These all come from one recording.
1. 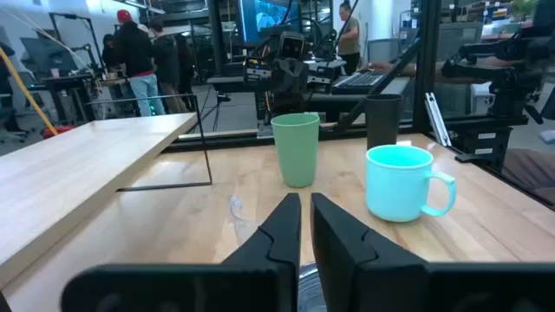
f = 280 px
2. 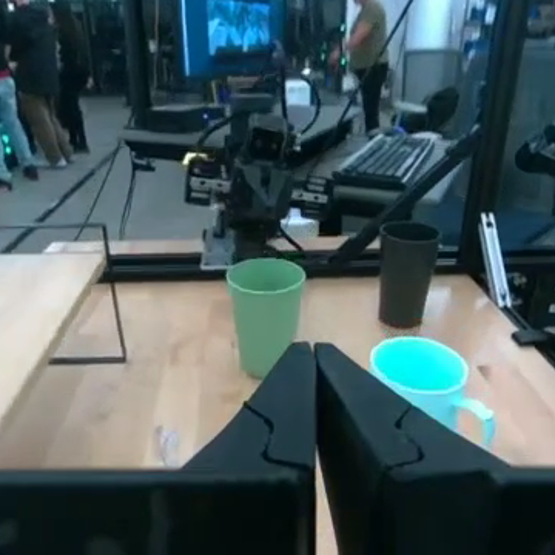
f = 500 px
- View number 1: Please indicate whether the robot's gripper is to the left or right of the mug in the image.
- Left
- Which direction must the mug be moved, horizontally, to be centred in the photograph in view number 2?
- Left
